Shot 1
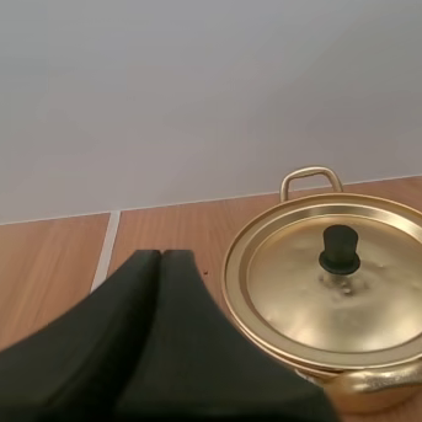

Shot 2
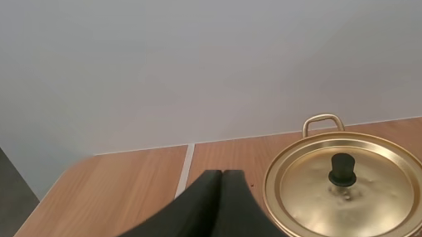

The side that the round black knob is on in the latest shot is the right.
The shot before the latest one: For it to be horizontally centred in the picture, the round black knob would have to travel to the left.
